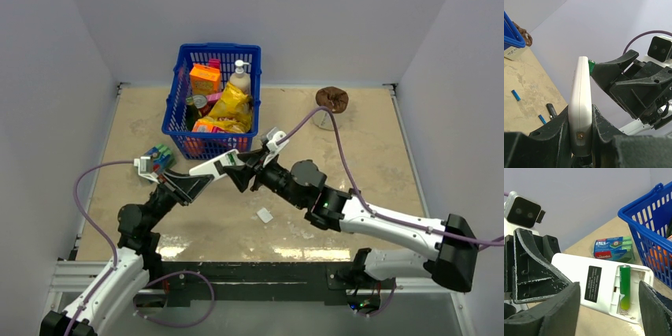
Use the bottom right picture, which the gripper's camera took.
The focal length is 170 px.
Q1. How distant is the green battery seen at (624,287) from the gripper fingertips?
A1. approximately 14 millimetres

